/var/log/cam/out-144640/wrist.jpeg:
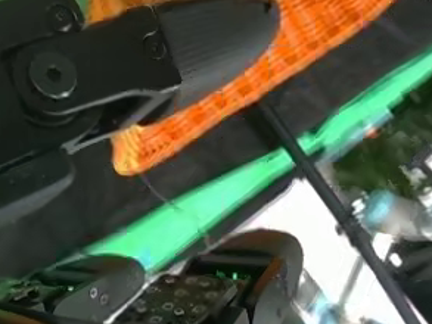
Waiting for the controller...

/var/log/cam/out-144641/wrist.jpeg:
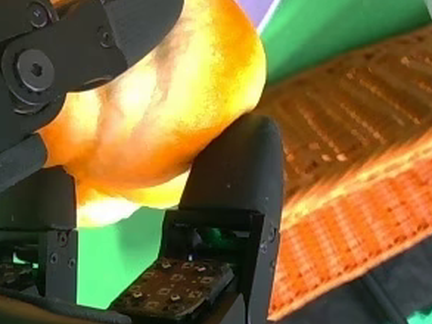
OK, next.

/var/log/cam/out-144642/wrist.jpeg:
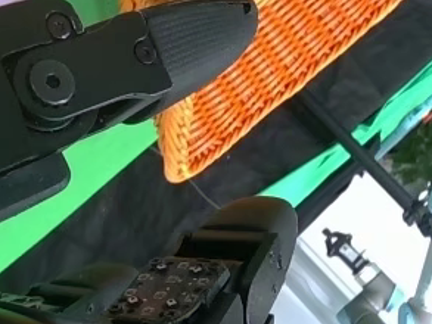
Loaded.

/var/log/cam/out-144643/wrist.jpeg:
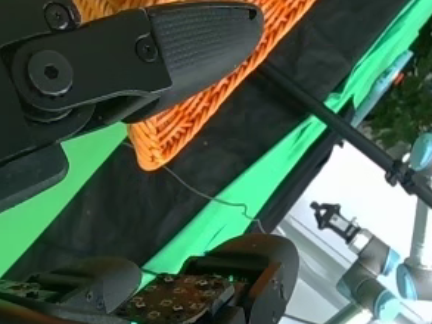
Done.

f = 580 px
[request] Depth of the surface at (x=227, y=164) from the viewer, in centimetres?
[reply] 94.1 cm
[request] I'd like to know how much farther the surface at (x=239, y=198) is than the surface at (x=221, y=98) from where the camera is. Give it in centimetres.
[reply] 58.0 cm
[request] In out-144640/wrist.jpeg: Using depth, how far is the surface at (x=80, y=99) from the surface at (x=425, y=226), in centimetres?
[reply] 164.7 cm
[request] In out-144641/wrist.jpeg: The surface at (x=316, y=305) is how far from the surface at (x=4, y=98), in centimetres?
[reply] 90.8 cm
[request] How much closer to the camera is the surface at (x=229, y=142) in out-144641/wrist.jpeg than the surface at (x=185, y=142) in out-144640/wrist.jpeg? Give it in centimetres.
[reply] 31.2 cm
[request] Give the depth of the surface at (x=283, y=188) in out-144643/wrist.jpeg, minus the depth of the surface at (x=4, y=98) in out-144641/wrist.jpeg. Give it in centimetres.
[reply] 119.6 cm
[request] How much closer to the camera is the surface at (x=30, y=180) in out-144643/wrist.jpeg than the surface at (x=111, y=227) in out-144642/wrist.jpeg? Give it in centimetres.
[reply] 83.3 cm
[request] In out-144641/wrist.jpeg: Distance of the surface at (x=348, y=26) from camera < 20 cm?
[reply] no
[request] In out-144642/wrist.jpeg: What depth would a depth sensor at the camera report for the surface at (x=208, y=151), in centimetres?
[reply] 41.3 cm
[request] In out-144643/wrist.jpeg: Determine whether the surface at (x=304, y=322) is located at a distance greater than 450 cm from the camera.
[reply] no
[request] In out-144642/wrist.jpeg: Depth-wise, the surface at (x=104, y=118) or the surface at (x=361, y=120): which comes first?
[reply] the surface at (x=104, y=118)
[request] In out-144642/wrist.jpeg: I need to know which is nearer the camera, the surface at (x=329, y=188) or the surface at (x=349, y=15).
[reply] the surface at (x=349, y=15)
